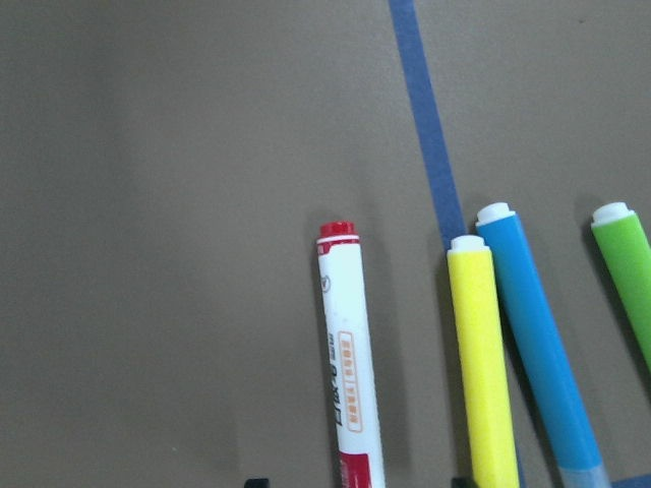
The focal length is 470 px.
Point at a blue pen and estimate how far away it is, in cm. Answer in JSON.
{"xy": [523, 297], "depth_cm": 15.8}
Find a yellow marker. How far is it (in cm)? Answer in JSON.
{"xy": [469, 256], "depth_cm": 15.7}
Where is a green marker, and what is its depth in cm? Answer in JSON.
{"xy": [617, 231], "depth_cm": 16.2}
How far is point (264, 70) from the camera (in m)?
0.175
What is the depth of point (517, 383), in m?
0.166
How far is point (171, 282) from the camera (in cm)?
16.5
